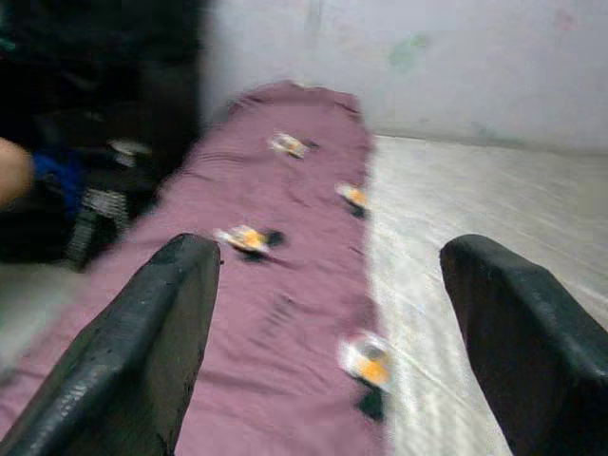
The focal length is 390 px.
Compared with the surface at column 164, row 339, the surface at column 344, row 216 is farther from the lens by 31.0 inches.
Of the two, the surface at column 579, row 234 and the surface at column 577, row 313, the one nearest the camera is the surface at column 577, row 313.
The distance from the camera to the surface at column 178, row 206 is 33.9 inches.
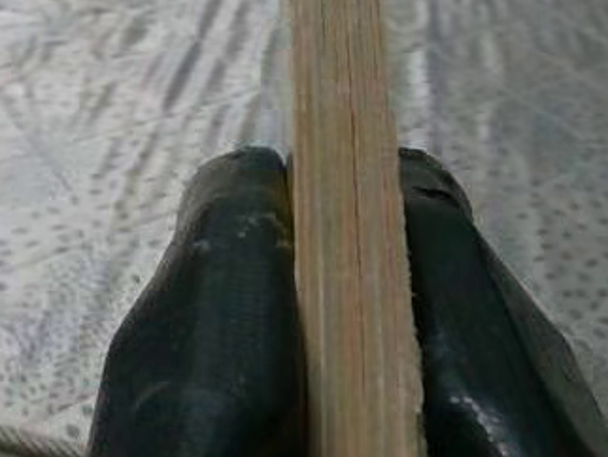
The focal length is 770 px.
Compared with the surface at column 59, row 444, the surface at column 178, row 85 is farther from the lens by 9.4 inches.
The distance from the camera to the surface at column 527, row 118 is 25.9 inches.
